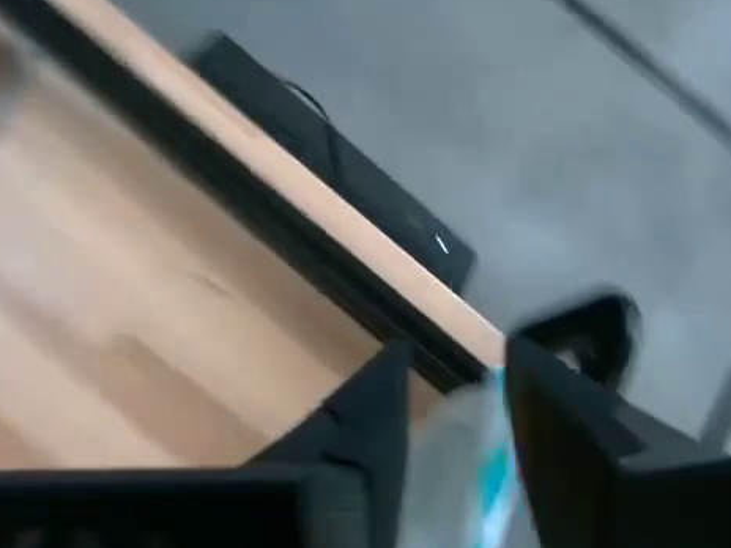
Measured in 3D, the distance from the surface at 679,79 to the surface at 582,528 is 72.0 inches.
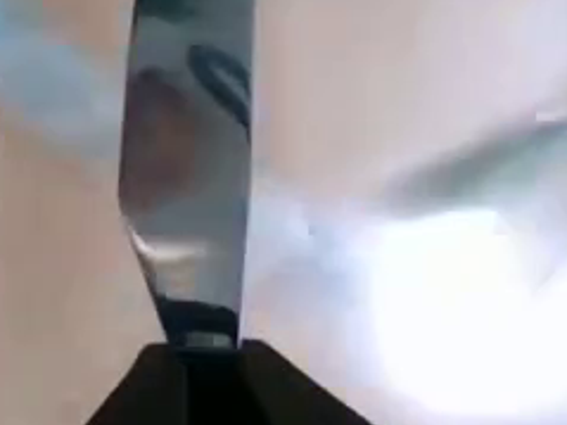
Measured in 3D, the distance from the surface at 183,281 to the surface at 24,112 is 6.4 inches.
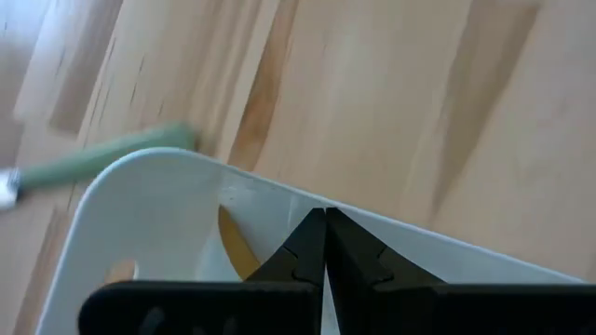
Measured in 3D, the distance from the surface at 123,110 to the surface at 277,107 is 3.4 inches.
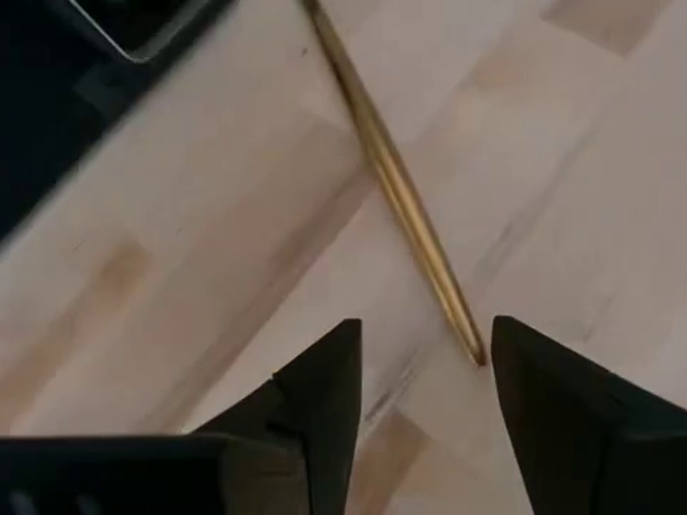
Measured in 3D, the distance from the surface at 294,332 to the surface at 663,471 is 3.9 inches.
